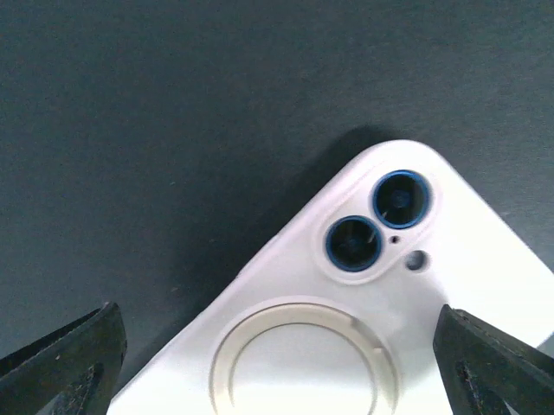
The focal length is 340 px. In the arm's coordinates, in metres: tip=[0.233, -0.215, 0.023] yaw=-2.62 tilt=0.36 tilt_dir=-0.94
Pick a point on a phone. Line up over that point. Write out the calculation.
Phone: at (322, 328)
Where the gripper would land: (280, 321)
Error right in the image ≈ 0.012 m
Error up in the image ≈ -0.003 m
Image right, in the arm's axes = (cos(yaw), sin(yaw)) = (cos(-2.62), sin(-2.62)) = (-0.867, -0.498)
Image up, in the arm's axes = (-sin(yaw), cos(yaw)) = (0.498, -0.867)
Move = error right × image right + error up × image up = 0.012 × (-0.867, -0.498) + (-0.003) × (0.498, -0.867) = (-0.012, -0.003) m
Goal = tip + move = (0.233, -0.215) + (-0.012, -0.003) = (0.221, -0.218) m
Length of the move = √((-0.012)² + (-0.003)²) = 0.012 m
Lined up before the move (within 0.02 m)? 0.012 < 0.02, so yes
